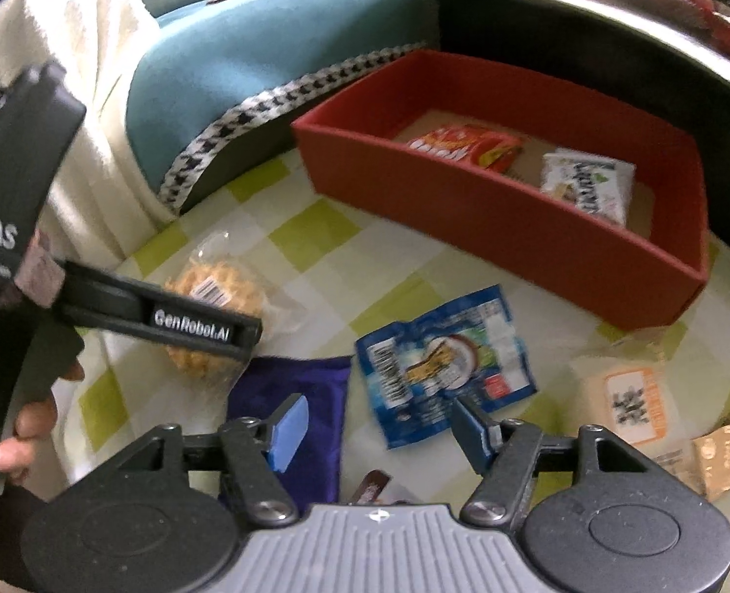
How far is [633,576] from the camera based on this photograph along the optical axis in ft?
0.099

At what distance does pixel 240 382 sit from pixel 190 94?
21.6cm

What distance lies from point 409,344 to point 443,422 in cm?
4.6

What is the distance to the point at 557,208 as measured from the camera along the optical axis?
6.22 inches

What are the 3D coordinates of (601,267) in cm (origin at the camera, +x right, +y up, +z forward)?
(12.4, 1.7, 16.3)

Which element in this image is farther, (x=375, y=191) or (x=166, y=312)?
(x=375, y=191)

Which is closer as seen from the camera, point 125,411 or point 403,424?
point 403,424

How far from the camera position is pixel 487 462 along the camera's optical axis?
86 mm

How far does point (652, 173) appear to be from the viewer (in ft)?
0.767

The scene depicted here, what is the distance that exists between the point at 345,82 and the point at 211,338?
0.277 metres

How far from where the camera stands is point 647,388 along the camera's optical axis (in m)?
0.127

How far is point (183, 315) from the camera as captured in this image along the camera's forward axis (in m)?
0.148

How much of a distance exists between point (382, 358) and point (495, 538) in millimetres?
151

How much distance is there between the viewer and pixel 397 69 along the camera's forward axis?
0.953ft

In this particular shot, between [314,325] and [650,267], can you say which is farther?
[314,325]

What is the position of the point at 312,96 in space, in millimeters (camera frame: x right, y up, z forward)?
(-47, 179, 289)

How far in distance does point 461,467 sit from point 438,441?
0.019 metres

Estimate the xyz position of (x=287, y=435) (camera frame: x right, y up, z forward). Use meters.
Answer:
(-0.024, -0.042, 0.104)

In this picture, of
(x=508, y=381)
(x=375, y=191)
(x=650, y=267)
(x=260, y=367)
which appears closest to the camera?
(x=650, y=267)

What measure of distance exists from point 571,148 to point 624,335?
0.624ft

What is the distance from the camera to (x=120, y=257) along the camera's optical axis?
0.289 metres

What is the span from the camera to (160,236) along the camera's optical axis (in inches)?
11.78

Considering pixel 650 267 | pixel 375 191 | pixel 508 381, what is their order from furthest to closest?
pixel 375 191 > pixel 508 381 > pixel 650 267
